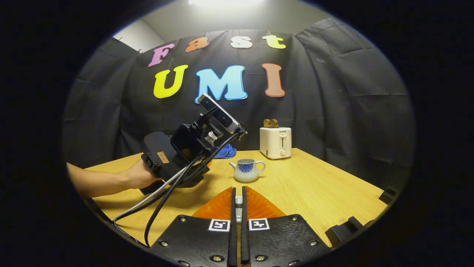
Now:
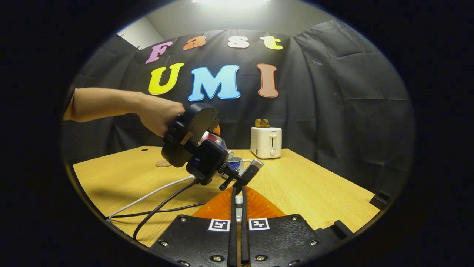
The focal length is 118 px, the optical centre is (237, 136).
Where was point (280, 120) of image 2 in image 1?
[289, 119]
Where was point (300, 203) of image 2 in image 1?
[315, 202]
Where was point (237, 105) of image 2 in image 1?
[245, 106]
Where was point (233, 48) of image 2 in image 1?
[236, 49]
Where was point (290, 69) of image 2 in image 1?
[295, 68]
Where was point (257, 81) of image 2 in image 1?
[264, 81]
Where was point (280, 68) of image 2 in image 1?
[285, 67]
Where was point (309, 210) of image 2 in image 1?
[324, 208]
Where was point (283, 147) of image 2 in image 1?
[292, 146]
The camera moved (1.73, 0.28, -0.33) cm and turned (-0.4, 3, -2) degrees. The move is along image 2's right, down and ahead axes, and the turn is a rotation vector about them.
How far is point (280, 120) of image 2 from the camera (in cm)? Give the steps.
Same point in image 1: (289, 119)
Lens distortion: small
With the camera's turn undone = (289, 119) rotated by (0.4, -3, 2) degrees = (282, 120)
Disparity in x = 282 − 280 = 2 px, too small to triangulate
Estimated depth ≈ 77.9 cm
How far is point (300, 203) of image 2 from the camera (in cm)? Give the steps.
Same point in image 1: (315, 202)
Lens distortion: too large to triangulate
Estimated depth ≈ 19.8 cm
